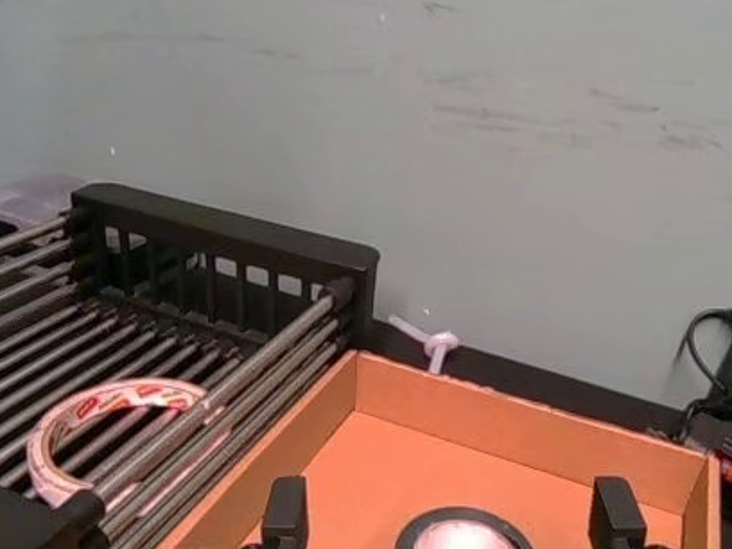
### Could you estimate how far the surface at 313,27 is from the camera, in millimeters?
The camera is 472 mm from the surface at 313,27.

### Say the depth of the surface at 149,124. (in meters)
Roughly 0.573 m from the viewpoint.

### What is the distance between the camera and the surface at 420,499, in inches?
Somewhere near 13.7 in.

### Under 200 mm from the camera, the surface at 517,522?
no

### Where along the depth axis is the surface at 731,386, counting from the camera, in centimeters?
37.0 cm, roughly.

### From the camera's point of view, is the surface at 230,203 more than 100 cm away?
no

